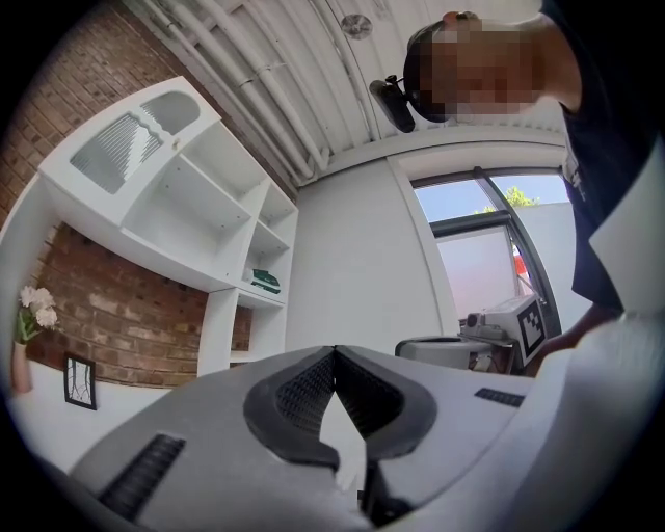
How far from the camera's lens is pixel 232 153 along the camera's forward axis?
0.640 m

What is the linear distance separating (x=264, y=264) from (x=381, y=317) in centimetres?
78.2

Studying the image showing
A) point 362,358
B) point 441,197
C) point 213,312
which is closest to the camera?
point 362,358

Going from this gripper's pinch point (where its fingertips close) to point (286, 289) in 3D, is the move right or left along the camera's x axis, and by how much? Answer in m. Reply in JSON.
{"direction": "left", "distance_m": 0.254}

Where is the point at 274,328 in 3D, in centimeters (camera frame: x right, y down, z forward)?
(-29.0, 31.7, 71.8)

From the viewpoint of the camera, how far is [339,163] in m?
1.559

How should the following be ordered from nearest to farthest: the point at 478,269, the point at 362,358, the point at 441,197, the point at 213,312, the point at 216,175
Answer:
1. the point at 362,358
2. the point at 213,312
3. the point at 216,175
4. the point at 478,269
5. the point at 441,197

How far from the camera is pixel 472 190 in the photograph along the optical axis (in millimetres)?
1351

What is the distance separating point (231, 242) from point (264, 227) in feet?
0.579

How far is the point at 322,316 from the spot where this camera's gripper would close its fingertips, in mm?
953

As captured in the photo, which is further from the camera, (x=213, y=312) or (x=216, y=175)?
(x=216, y=175)

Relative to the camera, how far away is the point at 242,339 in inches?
31.43

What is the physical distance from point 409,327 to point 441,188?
165.9cm

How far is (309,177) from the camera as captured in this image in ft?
4.882

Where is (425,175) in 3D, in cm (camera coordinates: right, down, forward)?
(110.7, -108.5, 158.0)

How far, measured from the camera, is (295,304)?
113.0 cm

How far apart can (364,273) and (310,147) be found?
3.971 ft

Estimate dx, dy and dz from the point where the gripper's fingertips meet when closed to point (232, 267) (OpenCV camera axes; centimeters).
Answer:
(-41.3, -4.3, 45.3)

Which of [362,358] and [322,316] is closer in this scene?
[362,358]

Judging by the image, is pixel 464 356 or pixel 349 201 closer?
pixel 464 356

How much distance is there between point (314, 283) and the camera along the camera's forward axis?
1.154 meters

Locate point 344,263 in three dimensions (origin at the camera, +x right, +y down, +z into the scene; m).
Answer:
(0.079, -0.011, 1.129)

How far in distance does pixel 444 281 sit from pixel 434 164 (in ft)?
4.952

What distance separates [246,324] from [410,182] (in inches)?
85.51

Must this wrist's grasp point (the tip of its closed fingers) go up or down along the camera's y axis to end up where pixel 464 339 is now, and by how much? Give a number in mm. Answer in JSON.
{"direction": "down", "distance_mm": 47}

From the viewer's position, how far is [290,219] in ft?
3.367

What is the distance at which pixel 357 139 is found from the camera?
1.517 meters
